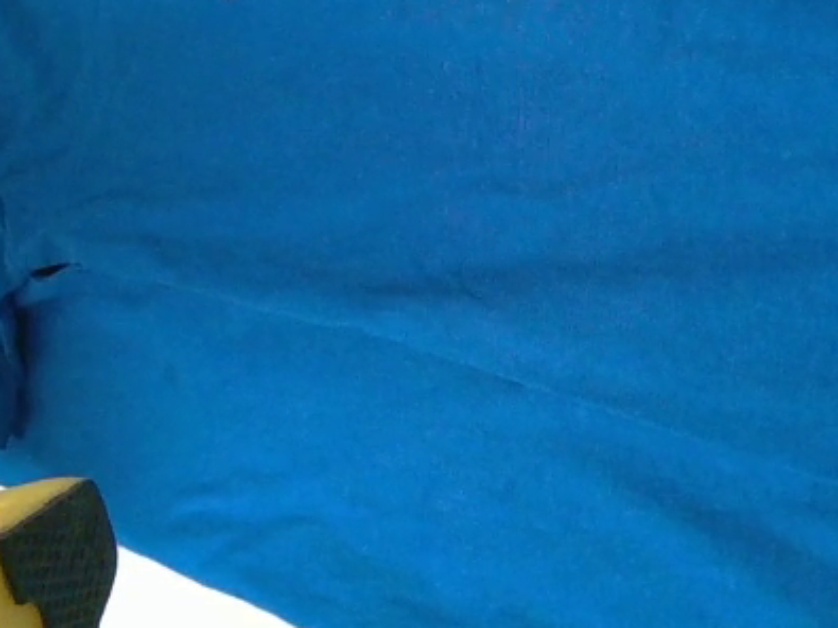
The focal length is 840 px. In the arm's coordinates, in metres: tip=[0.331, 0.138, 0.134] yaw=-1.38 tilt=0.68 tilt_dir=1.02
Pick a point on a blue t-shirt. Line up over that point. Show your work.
Blue t-shirt: pixel (542, 319)
Where the gripper would land: (778, 352)
Offset right in the image ~ -0.062 m
Offset up in the image ~ 0.004 m
Image right, in the arm's axes = (cos(yaw), sin(yaw)) = (cos(-1.38), sin(-1.38)) = (0.190, -0.982)
Image up, in the arm's axes = (-sin(yaw), cos(yaw)) = (0.982, 0.190)
Move = offset right * image right + offset up * image up = -0.062 * (0.190, -0.982) + 0.004 * (0.982, 0.190) = (-0.008, 0.062) m
New position = tip + move = (0.331, 0.138) + (-0.008, 0.062) = (0.323, 0.200) m
Length of the move = sqrt((-0.008)**2 + 0.062**2) = 0.063 m
Already lined up (within 0.02 m)? 0.063 >= 0.02, so no
